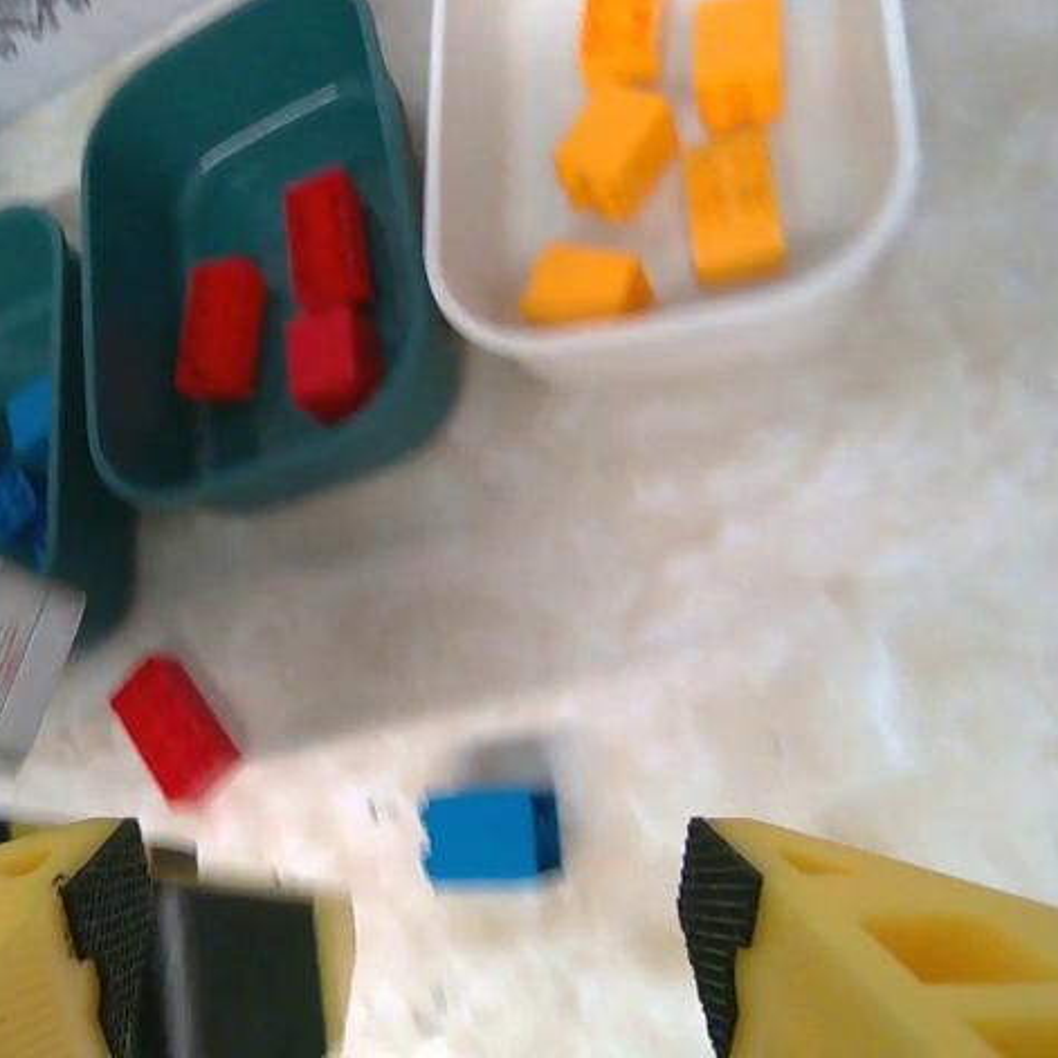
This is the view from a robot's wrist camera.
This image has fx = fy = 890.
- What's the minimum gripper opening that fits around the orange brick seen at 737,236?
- 31 mm.
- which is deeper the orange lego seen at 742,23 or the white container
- The white container.
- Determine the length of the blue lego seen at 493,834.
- 45 mm.
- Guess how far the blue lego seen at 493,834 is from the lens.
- 298 mm.
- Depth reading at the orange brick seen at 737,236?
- 328 mm.
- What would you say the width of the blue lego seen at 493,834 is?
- 30 mm.
